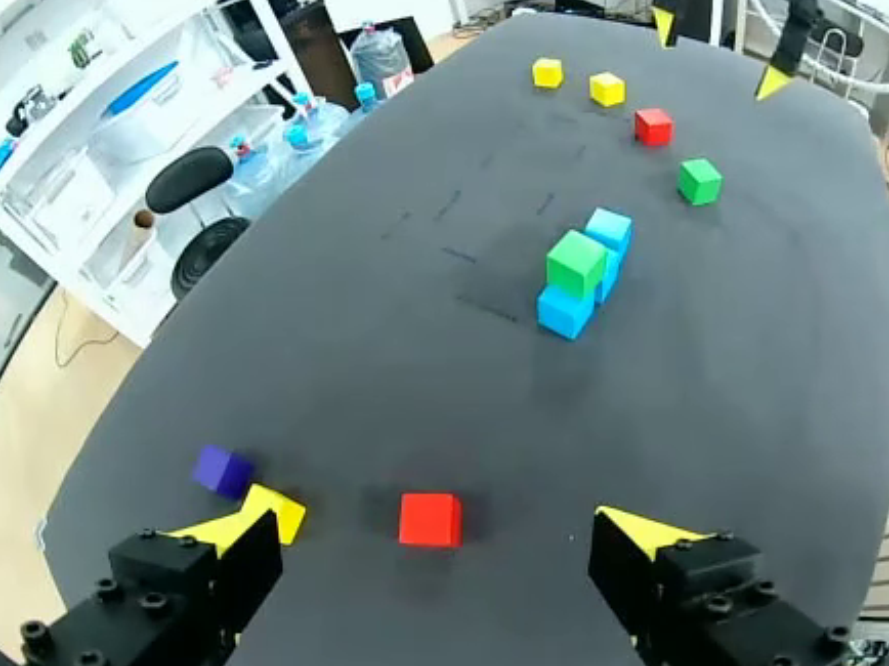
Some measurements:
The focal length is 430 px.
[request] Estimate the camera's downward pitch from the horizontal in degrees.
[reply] About 56°
